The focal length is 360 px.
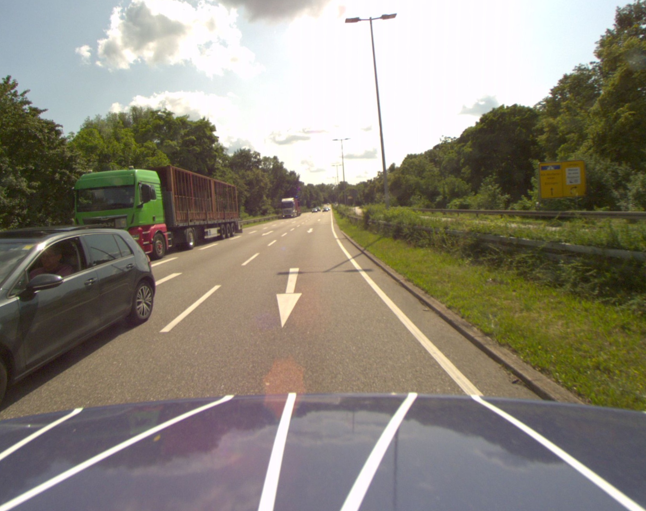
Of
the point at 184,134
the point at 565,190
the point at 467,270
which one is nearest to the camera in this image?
the point at 467,270

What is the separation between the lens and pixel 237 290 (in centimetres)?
780

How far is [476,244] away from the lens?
8.29 meters

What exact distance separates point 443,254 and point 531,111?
59473 millimetres

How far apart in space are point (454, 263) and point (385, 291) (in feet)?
7.79

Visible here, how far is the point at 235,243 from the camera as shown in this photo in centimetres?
1982

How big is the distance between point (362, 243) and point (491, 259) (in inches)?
282

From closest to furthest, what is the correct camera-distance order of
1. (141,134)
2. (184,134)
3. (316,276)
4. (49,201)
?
(316,276) < (49,201) < (141,134) < (184,134)

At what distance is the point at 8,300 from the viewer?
3.03m

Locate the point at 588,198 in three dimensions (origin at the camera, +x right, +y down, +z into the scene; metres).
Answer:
(15.99, -3.59, 22.94)

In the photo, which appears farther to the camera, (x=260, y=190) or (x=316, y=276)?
(x=260, y=190)

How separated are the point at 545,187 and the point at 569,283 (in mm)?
20640

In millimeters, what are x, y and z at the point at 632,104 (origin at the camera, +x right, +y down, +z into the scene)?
(20046, -9895, 24107)

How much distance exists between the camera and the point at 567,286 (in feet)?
17.8

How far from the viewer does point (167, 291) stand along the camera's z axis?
7900 millimetres

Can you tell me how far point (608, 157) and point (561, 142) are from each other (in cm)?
1854

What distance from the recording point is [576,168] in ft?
74.7

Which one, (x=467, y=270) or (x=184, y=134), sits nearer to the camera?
(x=467, y=270)

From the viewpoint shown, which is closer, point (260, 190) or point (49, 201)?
point (49, 201)

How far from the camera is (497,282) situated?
666 centimetres

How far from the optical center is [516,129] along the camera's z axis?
6080 cm

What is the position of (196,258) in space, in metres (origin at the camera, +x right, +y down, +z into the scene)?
(-5.15, 0.10, 14.03)

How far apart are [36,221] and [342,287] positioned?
16.6 metres
